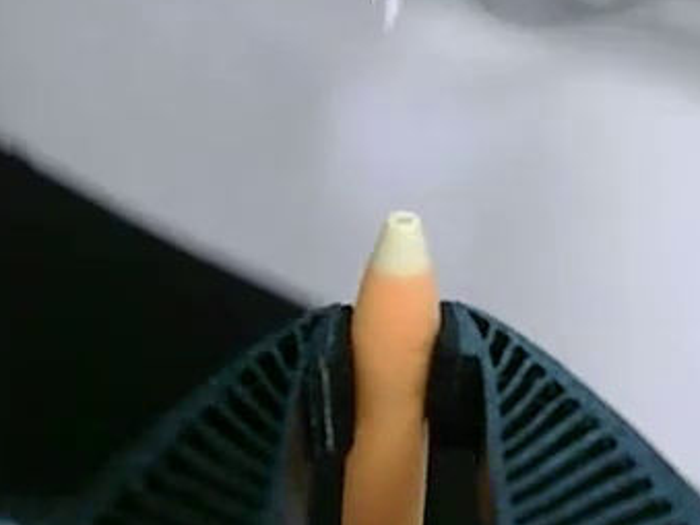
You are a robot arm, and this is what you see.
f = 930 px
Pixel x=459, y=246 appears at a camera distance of 50.3 cm.
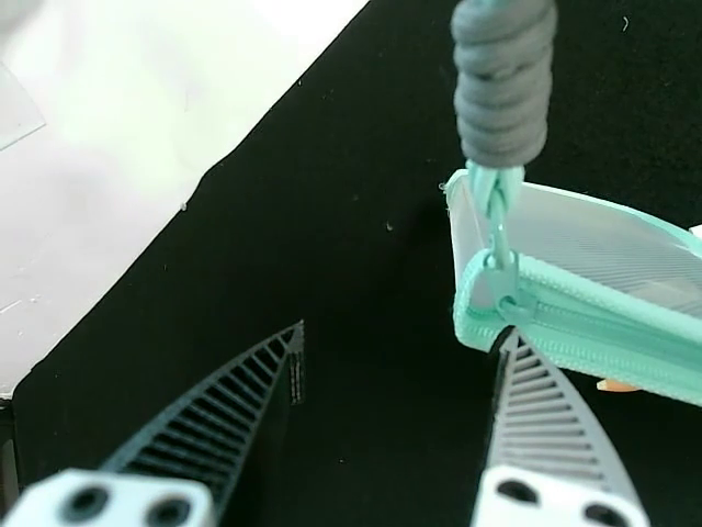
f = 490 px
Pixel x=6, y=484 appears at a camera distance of 50.7 cm.
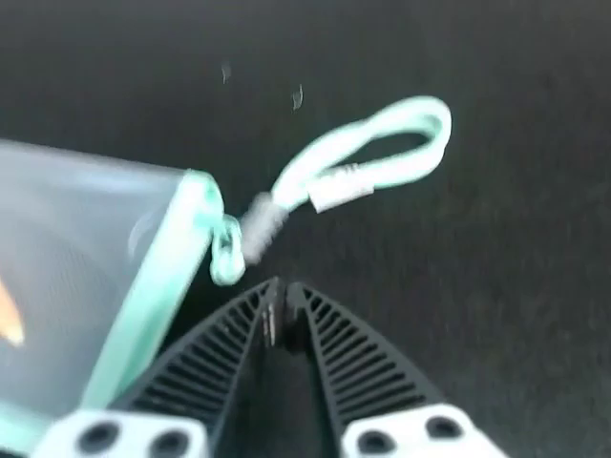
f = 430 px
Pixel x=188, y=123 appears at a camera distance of 25.4 cm.
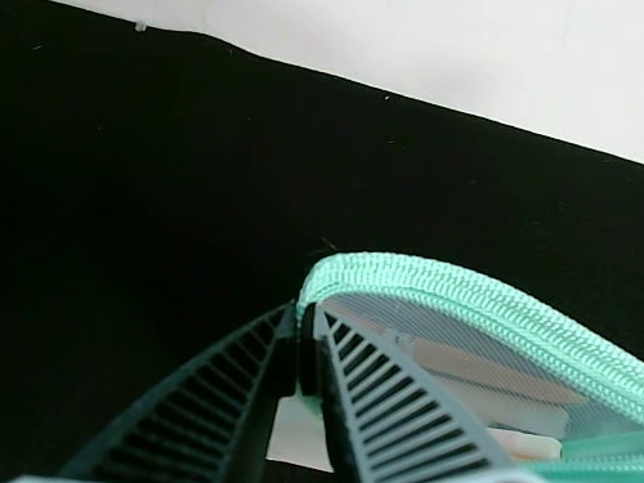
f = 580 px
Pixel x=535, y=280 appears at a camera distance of 27.5 cm.
